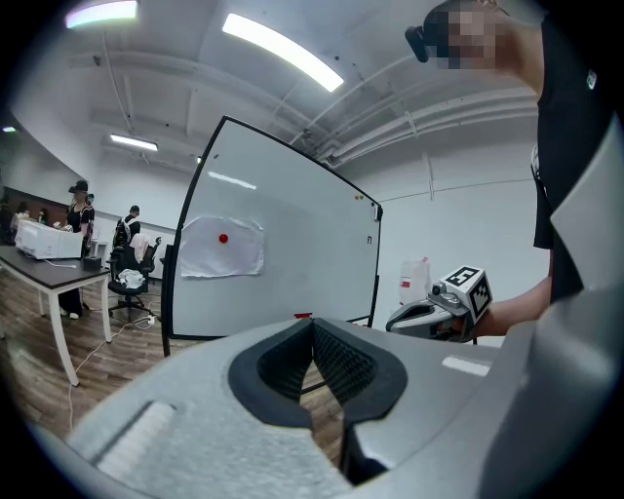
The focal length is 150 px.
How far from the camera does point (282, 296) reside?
2.061 ft

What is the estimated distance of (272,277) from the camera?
0.604 metres

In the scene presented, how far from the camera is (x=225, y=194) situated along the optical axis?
0.498 m

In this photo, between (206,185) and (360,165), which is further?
(360,165)

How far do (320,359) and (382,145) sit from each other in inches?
89.61

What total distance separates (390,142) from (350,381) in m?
2.257

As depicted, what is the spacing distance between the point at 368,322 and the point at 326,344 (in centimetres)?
118.4

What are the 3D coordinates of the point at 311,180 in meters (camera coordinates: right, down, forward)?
(0.003, -0.347, 0.730)

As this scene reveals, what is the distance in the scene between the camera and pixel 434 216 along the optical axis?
4.199 feet

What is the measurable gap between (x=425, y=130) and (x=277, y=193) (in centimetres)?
189.3

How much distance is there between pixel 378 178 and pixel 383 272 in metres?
1.307

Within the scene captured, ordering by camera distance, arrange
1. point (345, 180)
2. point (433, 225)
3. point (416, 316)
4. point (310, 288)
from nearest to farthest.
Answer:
point (416, 316), point (310, 288), point (345, 180), point (433, 225)

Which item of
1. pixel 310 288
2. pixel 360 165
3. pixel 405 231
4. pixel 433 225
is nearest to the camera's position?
pixel 310 288

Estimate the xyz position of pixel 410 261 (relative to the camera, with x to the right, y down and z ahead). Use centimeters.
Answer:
(102.2, 15.1, 133.3)

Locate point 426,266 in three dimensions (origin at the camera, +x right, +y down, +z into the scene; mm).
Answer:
(1141, 195, 1229)

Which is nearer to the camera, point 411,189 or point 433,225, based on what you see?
point 433,225

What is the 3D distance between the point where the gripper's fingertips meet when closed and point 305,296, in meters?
0.622

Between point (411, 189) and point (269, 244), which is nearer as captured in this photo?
point (269, 244)

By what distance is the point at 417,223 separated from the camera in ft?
4.587

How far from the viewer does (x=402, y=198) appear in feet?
5.176

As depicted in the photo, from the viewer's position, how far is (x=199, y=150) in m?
2.460

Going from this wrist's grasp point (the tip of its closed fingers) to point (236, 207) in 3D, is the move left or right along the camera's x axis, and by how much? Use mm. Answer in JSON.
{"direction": "left", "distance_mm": 296}

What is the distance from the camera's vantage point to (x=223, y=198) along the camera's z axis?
49.4cm

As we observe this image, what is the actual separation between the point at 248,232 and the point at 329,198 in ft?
1.580

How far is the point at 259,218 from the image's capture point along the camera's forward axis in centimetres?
57.6

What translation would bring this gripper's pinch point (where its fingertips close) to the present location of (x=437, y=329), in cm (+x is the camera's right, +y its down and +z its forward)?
(18.8, 7.6, 5.8)

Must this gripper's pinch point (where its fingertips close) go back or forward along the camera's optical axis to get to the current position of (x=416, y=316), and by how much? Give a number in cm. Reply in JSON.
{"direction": "forward", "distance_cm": 8.7}
